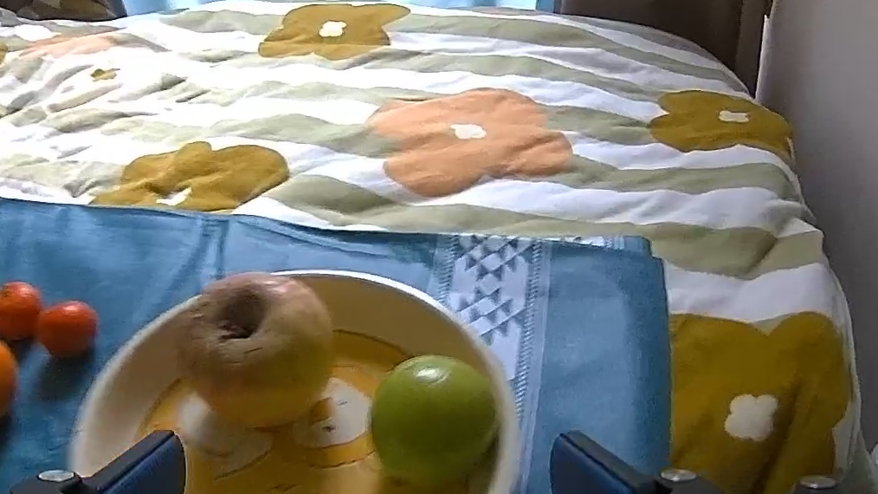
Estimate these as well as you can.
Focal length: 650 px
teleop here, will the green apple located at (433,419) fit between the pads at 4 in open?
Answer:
Yes.
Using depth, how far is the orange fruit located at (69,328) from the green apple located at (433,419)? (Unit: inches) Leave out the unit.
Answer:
8.6
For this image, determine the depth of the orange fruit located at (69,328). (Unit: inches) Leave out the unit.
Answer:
13.6
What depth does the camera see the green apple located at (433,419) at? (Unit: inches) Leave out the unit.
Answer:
10.2
